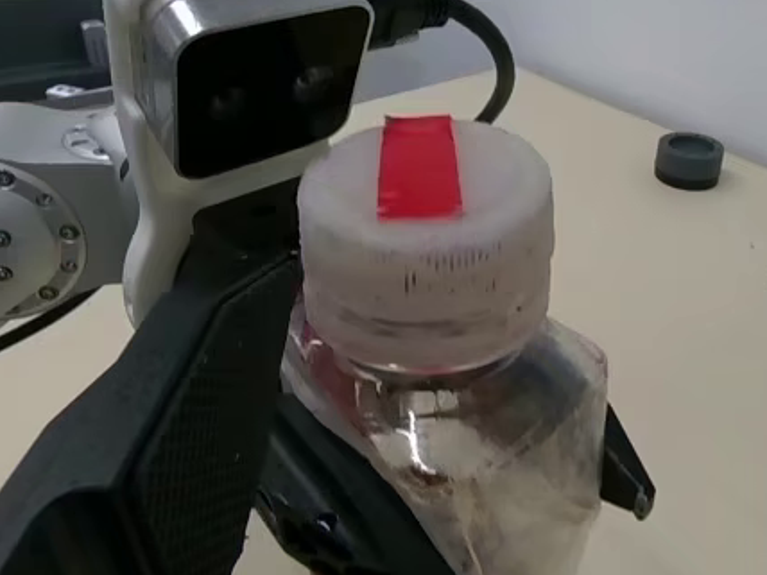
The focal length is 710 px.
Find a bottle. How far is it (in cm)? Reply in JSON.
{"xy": [427, 353], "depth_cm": 10.4}
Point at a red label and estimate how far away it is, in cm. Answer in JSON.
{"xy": [418, 178], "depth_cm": 10.5}
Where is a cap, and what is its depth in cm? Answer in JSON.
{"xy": [423, 294], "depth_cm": 9.8}
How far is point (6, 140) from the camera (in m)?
0.217
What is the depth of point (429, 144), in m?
0.113
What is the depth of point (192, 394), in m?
0.066
